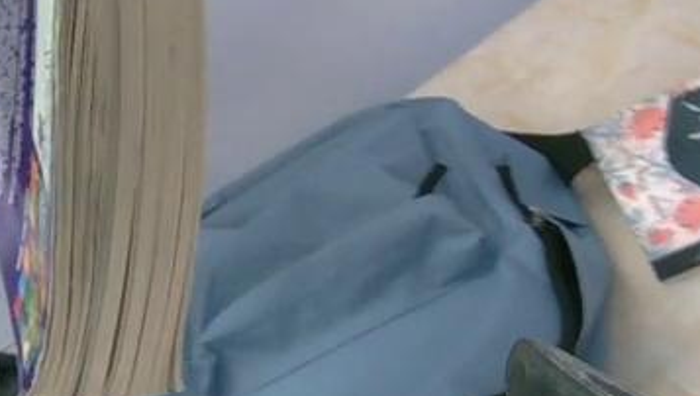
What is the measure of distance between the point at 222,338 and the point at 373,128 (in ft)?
0.637

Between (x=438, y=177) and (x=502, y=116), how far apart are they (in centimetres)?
20.9

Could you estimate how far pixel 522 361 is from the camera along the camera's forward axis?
0.470ft

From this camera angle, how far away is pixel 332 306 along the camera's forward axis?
55.6 cm

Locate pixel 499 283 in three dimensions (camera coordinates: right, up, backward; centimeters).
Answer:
(8.4, -5.0, -49.7)

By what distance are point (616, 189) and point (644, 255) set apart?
0.159 feet

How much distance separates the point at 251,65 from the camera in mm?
866

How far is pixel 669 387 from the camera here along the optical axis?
0.498m

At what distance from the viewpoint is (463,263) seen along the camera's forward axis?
53.5 centimetres

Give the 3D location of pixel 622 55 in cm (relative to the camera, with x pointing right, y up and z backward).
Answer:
(22.6, 11.9, -74.1)

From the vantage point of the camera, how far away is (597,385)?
12.0 cm

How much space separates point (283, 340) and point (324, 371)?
0.138ft

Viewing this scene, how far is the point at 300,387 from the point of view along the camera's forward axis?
0.537 m

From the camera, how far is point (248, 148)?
903 millimetres

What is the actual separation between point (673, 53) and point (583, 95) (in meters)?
0.075

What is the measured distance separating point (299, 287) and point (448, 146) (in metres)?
0.150

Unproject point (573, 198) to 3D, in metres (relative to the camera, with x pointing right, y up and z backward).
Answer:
(0.151, -0.001, -0.599)

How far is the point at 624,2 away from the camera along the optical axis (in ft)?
2.618
